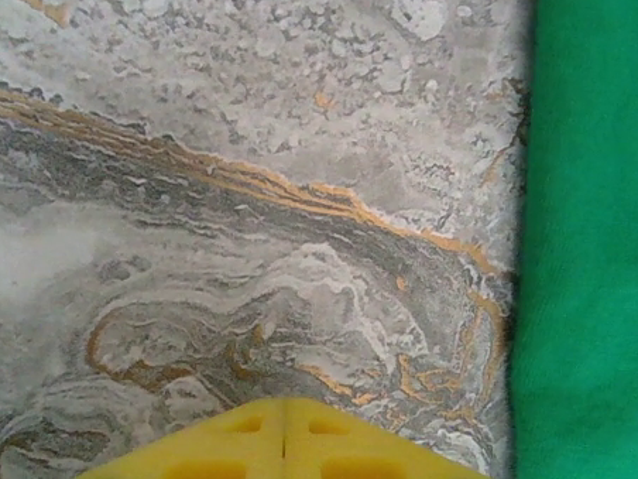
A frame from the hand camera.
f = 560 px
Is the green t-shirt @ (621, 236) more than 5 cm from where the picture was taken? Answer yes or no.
Yes.
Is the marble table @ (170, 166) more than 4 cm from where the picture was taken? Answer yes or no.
Yes.
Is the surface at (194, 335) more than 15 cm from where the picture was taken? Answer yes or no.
No.
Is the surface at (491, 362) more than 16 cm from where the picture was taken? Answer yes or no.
No.
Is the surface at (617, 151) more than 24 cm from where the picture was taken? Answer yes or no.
No.
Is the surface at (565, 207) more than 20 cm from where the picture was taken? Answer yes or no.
No.
